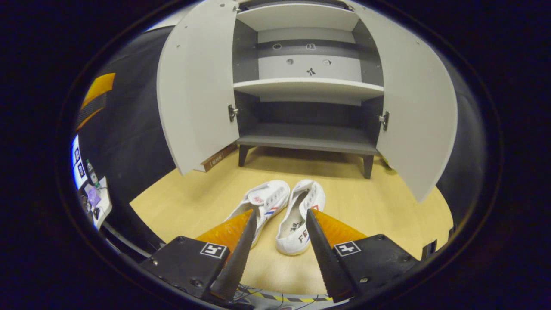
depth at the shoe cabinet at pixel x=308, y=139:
43.0 centimeters
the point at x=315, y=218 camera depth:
11.9 centimeters
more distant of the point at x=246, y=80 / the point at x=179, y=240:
the point at x=246, y=80
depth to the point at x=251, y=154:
60.4 centimeters
